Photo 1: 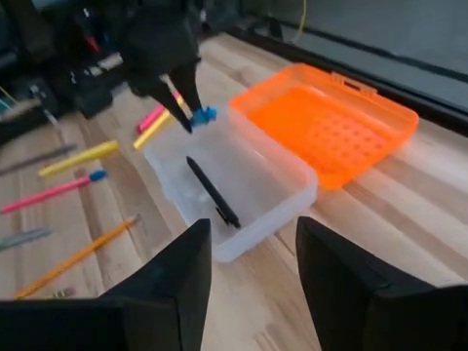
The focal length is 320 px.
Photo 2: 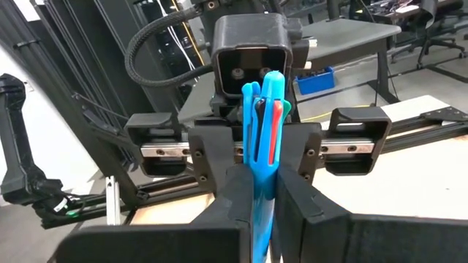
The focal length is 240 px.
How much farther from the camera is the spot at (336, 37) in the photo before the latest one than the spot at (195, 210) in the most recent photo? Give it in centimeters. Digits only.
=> 200.7
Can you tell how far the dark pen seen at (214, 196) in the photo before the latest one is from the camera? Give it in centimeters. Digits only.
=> 36.0
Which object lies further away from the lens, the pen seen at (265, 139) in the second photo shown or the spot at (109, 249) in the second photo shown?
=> pen seen at (265, 139) in the second photo shown
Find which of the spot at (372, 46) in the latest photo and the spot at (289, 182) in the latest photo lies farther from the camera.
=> spot at (372, 46) in the latest photo
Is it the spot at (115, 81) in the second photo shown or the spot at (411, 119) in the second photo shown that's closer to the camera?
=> spot at (411, 119) in the second photo shown
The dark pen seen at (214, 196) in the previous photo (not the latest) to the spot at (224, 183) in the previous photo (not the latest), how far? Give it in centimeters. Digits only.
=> 2.9
